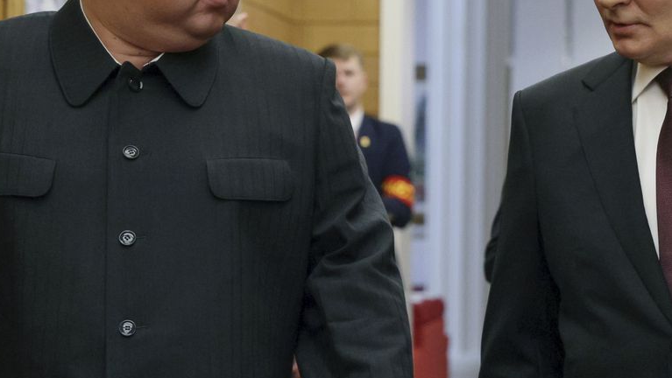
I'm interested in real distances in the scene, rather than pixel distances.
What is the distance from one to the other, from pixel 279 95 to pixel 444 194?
8321 mm

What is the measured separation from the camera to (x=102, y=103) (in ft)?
6.67

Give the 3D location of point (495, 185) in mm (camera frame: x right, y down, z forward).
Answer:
(1151, -28, 11163)

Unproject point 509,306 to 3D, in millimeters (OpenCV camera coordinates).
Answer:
(238, 161, 2121)

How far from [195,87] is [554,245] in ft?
1.72

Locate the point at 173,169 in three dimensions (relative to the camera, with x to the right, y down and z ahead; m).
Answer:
(-0.21, -0.03, 2.00)

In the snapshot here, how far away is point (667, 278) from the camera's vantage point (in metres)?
2.00

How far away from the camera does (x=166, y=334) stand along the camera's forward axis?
6.43ft

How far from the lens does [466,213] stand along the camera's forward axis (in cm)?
1054

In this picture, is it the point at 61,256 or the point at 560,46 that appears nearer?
the point at 61,256

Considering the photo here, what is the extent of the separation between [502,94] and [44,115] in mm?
9308

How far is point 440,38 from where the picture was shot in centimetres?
1025

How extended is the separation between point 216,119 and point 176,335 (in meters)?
0.29

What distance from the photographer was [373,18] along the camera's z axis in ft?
23.3

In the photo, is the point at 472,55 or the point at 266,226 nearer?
the point at 266,226

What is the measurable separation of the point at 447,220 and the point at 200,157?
27.7 ft

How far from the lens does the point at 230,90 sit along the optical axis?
2.08 meters

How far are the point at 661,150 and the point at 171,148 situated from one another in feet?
2.13

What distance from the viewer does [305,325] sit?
84.0 inches

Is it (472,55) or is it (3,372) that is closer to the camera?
(3,372)

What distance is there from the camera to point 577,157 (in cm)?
209
